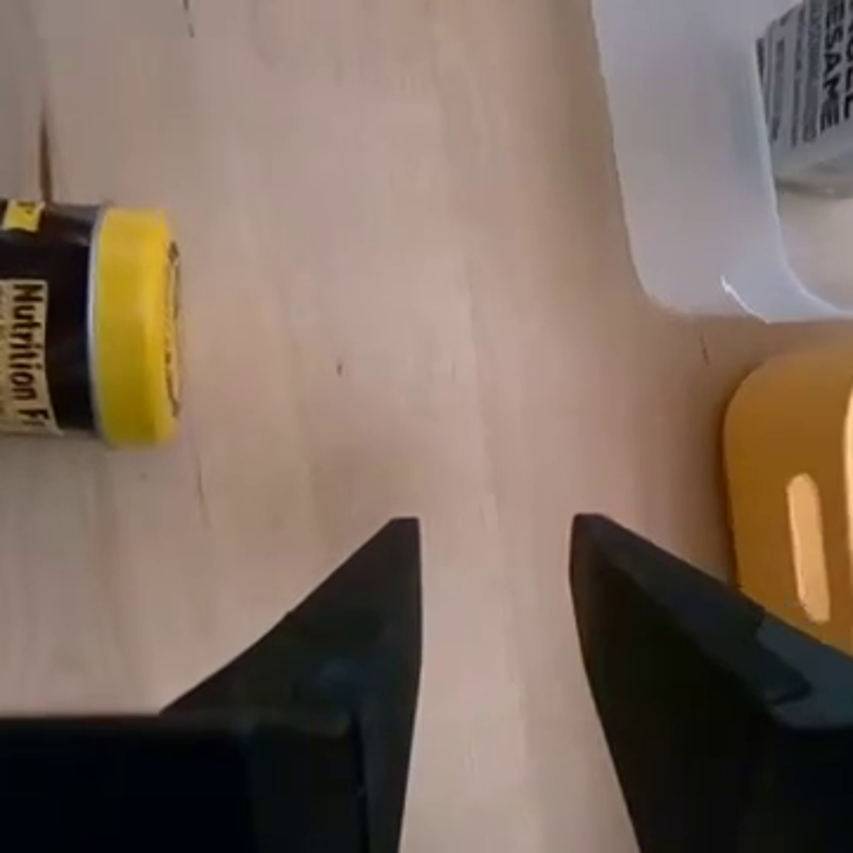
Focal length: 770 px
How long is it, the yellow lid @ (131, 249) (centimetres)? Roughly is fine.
From one end to the other, the yellow lid @ (131, 249) is roughly 4 cm.
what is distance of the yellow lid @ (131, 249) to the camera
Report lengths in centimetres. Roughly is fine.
From where the picture was taken, the yellow lid @ (131, 249) is about 14 cm away.
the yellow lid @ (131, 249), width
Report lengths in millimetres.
To grasp the yellow lid @ (131, 249), the gripper must open about 15 mm.
